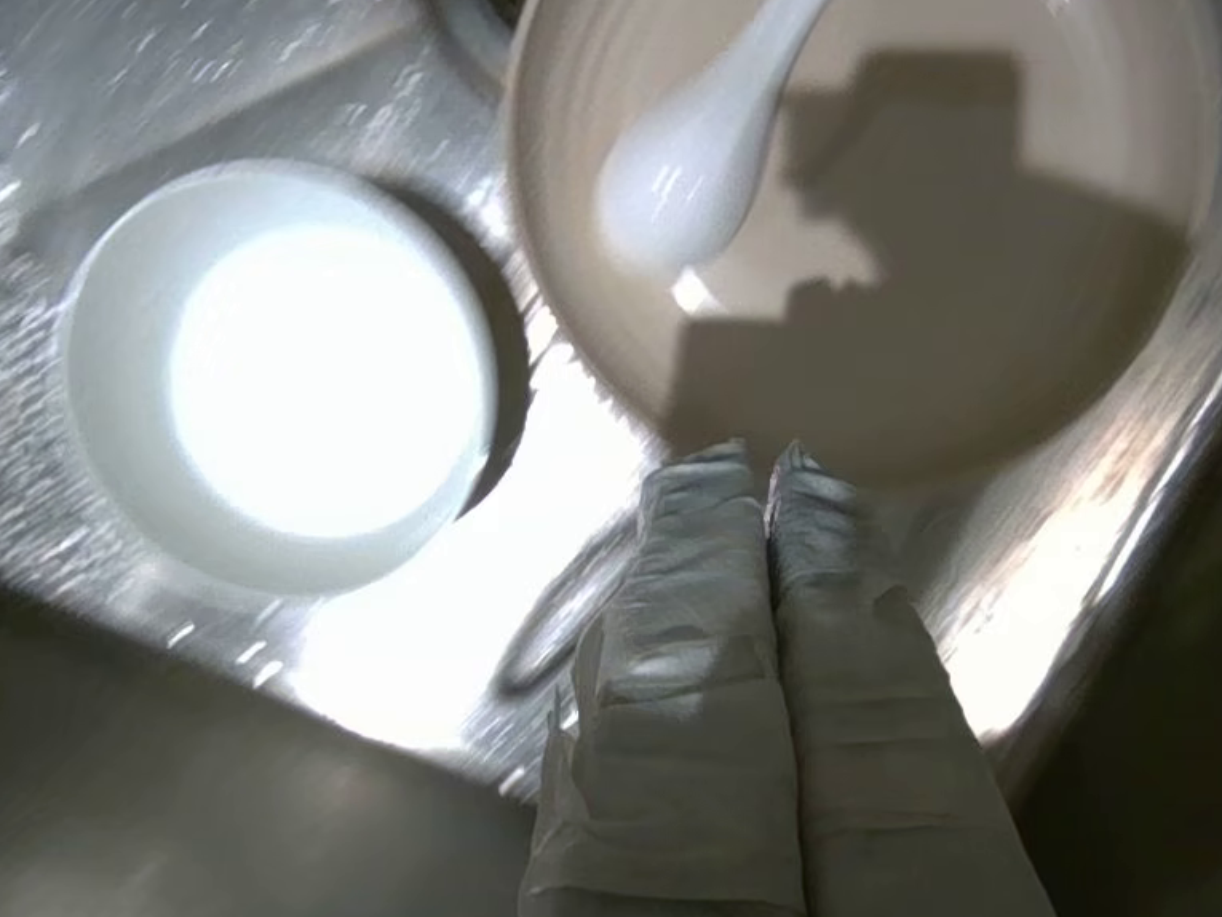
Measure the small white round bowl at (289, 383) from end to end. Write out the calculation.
Real size ≈ 12.8 cm
Opposite edges: (137, 203), (424, 544)
Size in the image = √((424 − 137)² + (544 − 203)²) = 446 px
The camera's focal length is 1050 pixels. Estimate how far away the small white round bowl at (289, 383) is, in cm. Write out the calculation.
Depth = focal length × real size ÷ size in the image = 1050 × 12.8 ÷ 446 = 30.1 cm
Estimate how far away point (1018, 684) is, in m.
0.341
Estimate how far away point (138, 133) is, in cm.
31.9
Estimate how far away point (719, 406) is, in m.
0.322
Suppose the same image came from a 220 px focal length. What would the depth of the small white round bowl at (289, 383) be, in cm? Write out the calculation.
Depth = focal length × real size ÷ size in the image = 220 × 12.8 ÷ 446 = 6.3 cm
